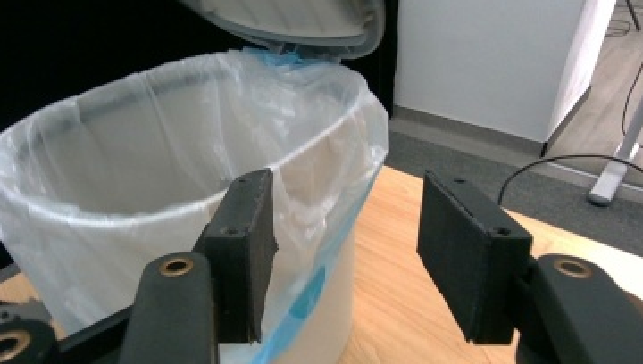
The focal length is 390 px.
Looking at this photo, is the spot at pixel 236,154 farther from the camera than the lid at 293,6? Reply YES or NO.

YES.

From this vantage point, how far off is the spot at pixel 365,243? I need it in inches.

Roughly 18.5 in.

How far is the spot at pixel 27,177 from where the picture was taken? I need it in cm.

I'd estimate 21.5 cm.

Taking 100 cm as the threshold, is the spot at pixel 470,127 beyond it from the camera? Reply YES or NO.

YES.

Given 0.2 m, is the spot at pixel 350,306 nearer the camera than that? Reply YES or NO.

NO.

